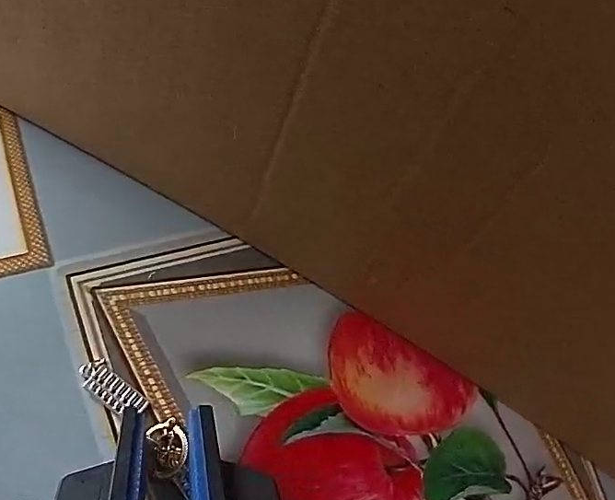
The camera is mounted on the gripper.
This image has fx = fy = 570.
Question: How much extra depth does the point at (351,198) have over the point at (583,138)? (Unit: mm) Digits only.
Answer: 44

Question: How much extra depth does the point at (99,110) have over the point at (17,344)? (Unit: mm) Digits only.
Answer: 24

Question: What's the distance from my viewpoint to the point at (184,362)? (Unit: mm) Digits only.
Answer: 165

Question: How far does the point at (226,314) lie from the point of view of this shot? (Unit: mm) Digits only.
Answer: 178

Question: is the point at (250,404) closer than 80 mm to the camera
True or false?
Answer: False.

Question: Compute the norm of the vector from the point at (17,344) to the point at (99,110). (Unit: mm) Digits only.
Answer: 81

